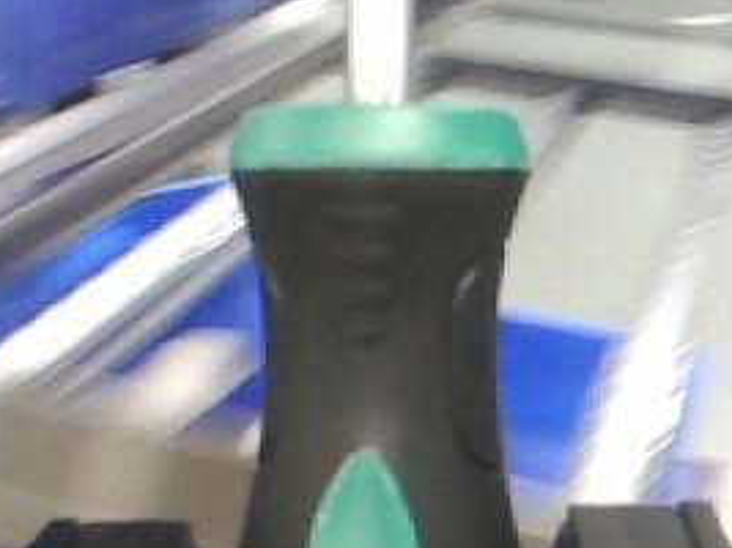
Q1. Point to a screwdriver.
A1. (x=368, y=486)

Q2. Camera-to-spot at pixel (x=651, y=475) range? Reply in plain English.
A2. The spot at pixel (x=651, y=475) lies at roughly 60.6 cm from the camera.

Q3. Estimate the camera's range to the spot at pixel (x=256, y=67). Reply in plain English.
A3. Relative to the camera, the spot at pixel (x=256, y=67) sits at a depth of 106.6 cm.

